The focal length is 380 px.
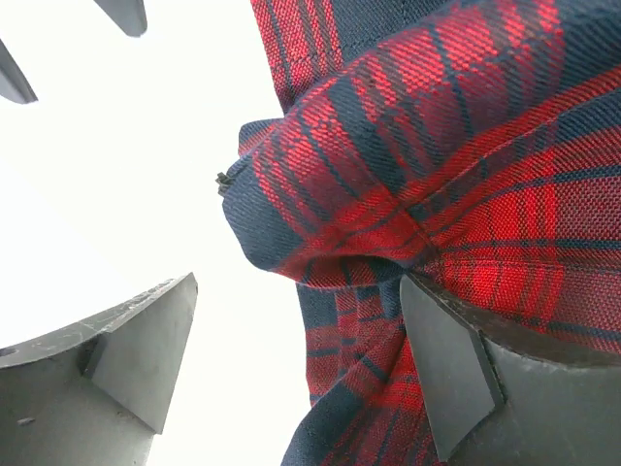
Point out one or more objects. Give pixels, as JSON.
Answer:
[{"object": "plaid skirt", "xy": [437, 165]}]

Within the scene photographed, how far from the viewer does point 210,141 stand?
0.209 m

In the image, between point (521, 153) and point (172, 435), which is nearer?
point (521, 153)

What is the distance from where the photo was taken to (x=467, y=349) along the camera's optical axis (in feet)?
0.287

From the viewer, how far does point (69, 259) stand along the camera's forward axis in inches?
13.15

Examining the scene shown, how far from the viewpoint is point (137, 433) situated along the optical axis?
0.331 feet

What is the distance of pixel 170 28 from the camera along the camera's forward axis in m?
0.204

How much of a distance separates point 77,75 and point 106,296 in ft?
0.561

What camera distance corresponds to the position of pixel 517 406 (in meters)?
0.067

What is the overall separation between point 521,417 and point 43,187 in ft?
1.259

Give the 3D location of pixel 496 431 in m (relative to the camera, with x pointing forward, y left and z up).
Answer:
(0.075, -0.037, -0.038)

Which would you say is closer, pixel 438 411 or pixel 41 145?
pixel 438 411

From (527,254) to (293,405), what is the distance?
0.544 feet

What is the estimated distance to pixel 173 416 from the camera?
303 millimetres

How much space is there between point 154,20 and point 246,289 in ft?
0.524

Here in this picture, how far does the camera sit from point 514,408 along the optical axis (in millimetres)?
68

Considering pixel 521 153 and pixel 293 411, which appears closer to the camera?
pixel 521 153

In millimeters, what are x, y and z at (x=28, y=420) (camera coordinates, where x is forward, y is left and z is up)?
(64, 48, -31)
